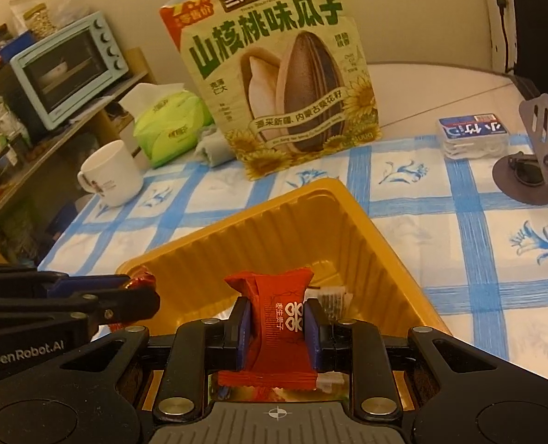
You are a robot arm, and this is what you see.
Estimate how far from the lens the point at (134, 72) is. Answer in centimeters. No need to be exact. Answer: 122
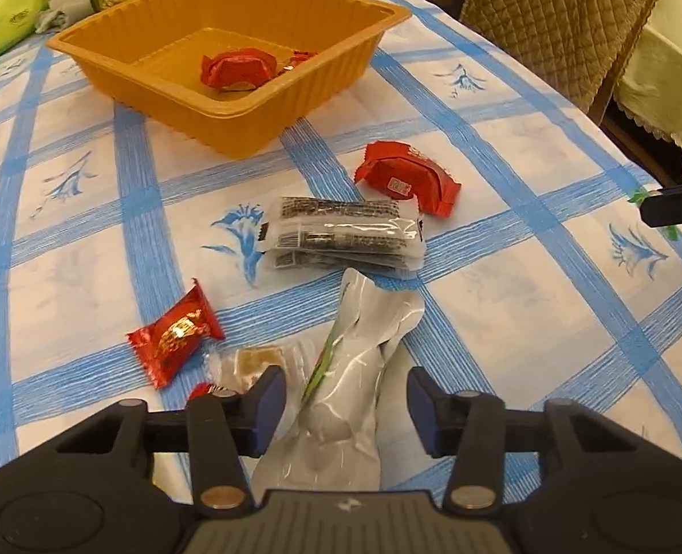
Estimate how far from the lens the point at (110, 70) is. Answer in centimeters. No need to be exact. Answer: 24
